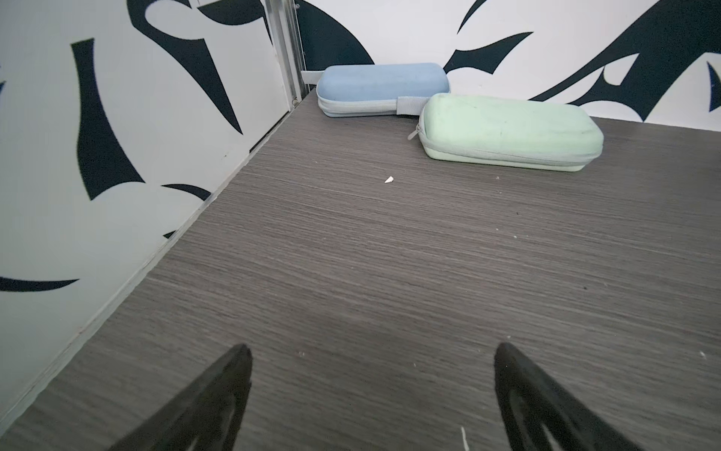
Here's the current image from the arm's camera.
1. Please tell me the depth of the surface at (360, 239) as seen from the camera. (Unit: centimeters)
21.2 centimeters
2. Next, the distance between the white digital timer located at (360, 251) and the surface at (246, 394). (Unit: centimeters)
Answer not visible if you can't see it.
not visible
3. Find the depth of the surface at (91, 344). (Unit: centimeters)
16.6 centimeters
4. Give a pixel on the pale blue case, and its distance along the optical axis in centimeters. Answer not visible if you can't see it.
(380, 84), 33.3 centimeters
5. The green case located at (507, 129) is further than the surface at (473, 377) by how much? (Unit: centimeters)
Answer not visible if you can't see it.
10.8 centimeters
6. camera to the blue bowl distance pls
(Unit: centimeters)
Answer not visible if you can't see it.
not visible
